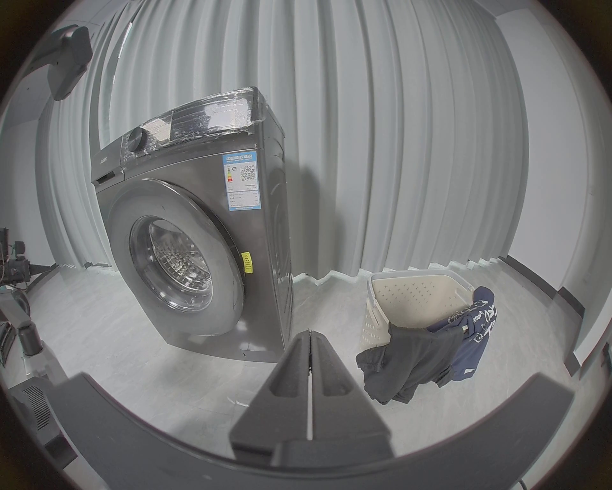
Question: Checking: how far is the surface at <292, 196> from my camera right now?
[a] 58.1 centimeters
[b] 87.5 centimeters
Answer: b

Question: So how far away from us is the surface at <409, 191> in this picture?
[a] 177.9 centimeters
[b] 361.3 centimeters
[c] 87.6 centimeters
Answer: c

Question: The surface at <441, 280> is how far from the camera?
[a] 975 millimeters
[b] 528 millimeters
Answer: b

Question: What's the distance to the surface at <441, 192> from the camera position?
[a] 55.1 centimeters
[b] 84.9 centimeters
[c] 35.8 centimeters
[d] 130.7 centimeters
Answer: b

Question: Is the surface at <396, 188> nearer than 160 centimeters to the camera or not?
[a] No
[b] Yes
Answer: b

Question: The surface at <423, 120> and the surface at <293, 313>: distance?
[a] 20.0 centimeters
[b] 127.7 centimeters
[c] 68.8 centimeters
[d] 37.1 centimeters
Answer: b

